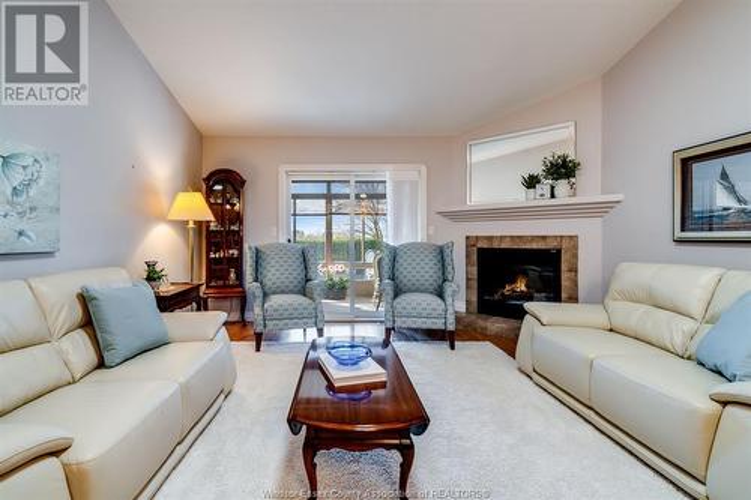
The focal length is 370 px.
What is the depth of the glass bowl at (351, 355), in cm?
207.4
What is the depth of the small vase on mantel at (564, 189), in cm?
395.9
